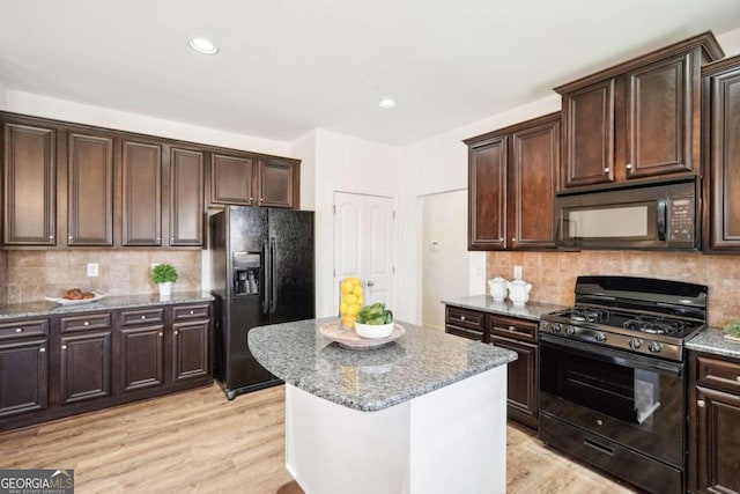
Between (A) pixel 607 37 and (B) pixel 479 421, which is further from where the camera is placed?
(A) pixel 607 37

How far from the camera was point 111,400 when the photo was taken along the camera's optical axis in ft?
10.1

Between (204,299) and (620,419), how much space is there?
346 cm

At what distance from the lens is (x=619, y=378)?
2.09 m

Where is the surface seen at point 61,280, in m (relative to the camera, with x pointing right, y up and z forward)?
(-2.88, -0.31, 3.28)

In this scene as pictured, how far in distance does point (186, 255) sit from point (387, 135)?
8.78ft

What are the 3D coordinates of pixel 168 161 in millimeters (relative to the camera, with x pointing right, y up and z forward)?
(-2014, 854, 3502)

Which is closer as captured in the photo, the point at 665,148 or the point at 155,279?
the point at 665,148

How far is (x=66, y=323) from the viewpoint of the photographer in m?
2.87

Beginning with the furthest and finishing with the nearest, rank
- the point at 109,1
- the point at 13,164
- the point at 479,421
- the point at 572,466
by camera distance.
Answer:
the point at 13,164 → the point at 572,466 → the point at 109,1 → the point at 479,421

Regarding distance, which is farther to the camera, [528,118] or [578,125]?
[528,118]

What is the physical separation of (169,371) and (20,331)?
3.73 feet

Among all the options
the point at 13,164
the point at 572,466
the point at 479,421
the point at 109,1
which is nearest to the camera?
the point at 479,421

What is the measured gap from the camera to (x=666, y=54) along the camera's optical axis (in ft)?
6.80

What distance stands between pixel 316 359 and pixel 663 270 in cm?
249

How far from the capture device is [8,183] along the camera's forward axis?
2820 millimetres

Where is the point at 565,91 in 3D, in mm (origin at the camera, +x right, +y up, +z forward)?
(1424, 1126, 2549)

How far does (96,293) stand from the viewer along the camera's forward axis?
3398mm

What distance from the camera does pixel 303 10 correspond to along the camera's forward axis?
1982 millimetres

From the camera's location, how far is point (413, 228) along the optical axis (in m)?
4.62

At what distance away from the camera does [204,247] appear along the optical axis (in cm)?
375

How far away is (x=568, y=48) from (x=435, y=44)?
89 centimetres

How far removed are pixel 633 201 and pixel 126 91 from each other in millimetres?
4010
